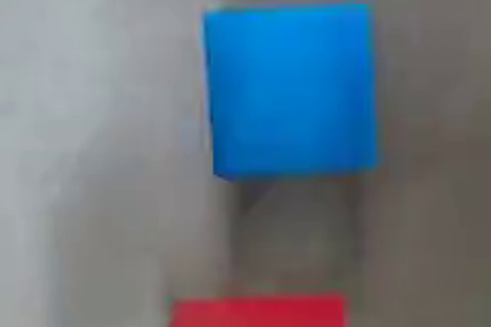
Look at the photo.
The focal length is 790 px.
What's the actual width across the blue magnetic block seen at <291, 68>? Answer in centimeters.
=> 3.4 cm
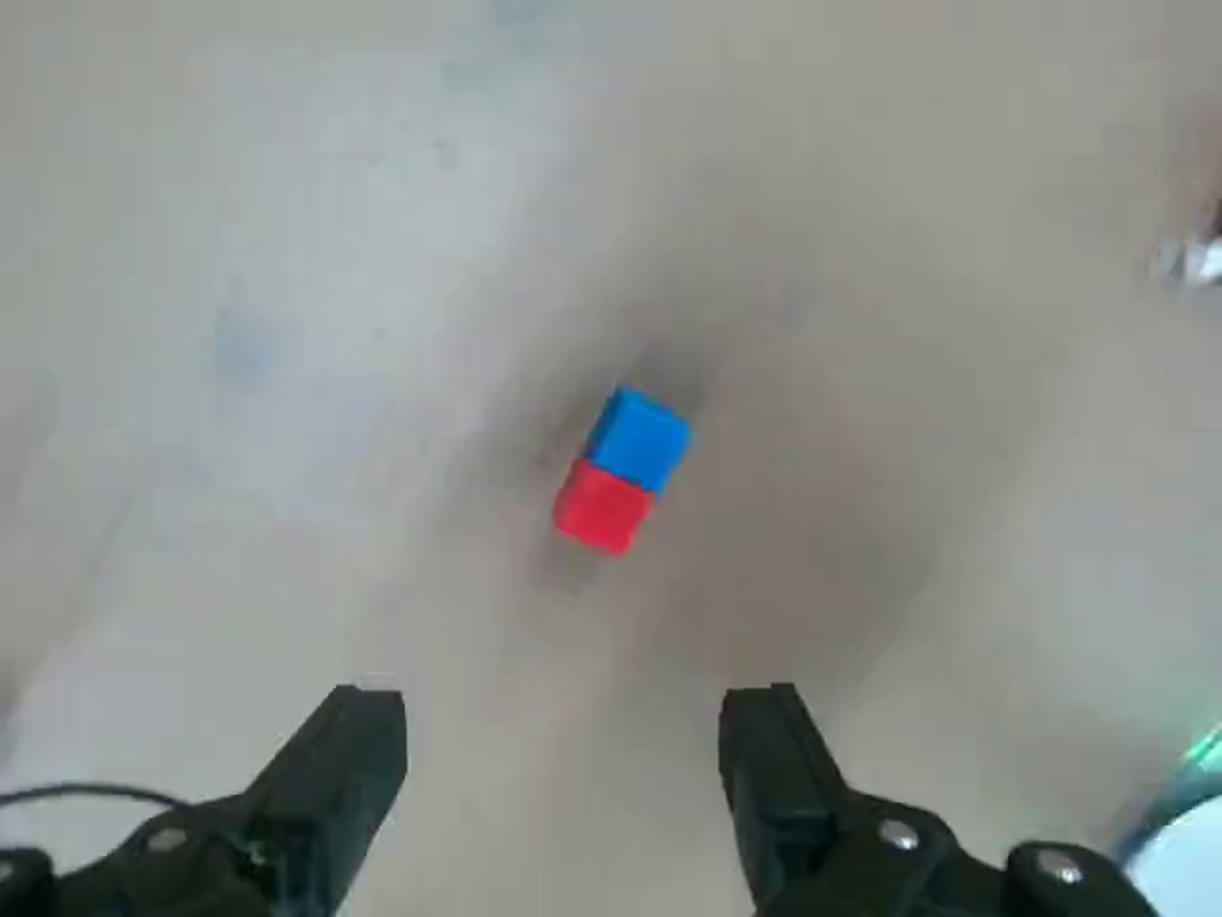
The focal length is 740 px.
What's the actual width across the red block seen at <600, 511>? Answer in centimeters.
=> 3.8 cm
